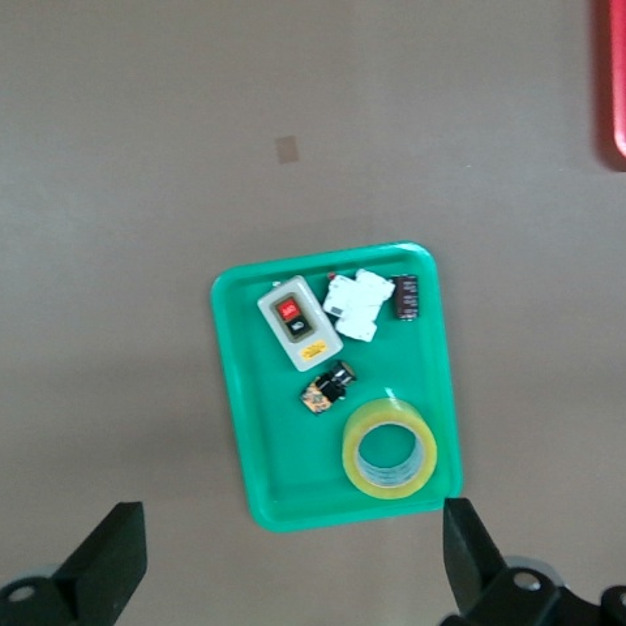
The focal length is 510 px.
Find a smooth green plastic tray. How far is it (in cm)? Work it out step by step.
Pixel: (296, 483)
Edge pixels: (319, 254), (360, 519)
Apparent size = √((360 − 319)² + (519 − 254)²) = 268 px
Physical size ≈ 32.7 cm
Distance = focal length × physical size ÷ apparent size = 510 × 32.7 ÷ 268 = 62.2 cm
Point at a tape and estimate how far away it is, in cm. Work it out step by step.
Pixel: (398, 481)
Edge pixels: (389, 398), (389, 498)
Apparent size = 498 − 398 = 100 px
Physical size ≈ 11.8 cm
Distance = focal length × physical size ÷ apparent size = 510 × 11.8 ÷ 100 = 60.2 cm
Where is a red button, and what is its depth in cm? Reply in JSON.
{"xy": [288, 309], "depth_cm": 56.3}
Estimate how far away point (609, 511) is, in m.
0.651
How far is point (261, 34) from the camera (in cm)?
57.0
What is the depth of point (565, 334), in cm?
61.9
